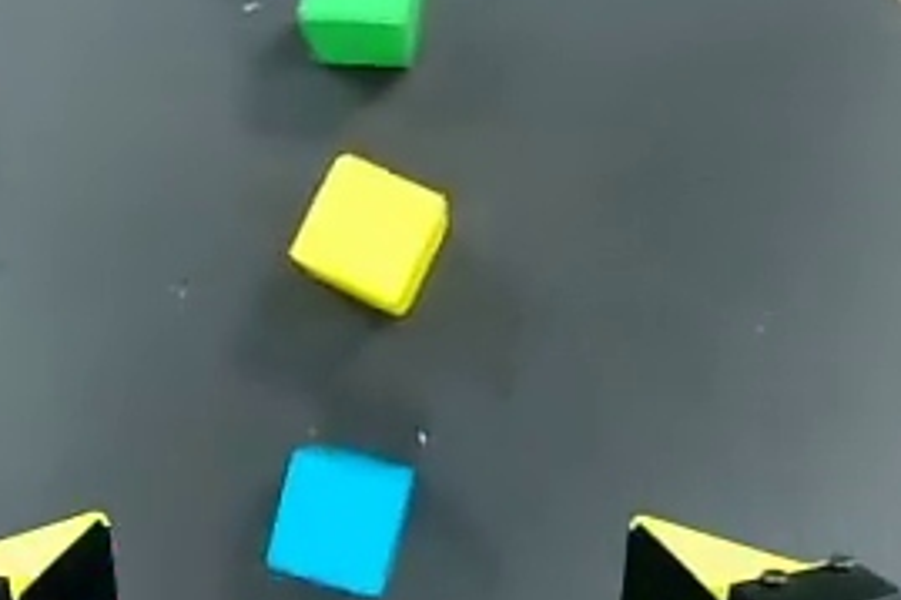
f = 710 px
- need width of the yellow cube located at 370,239
Use a full sentence.
- In reality, the yellow cube located at 370,239 is 1.3 inches wide.
- Compute the norm of the vector from the yellow cube located at 370,239 to the green cube located at 360,5. Use a full sentence.
- The straight-line distance between the yellow cube located at 370,239 and the green cube located at 360,5 is 2.7 inches.
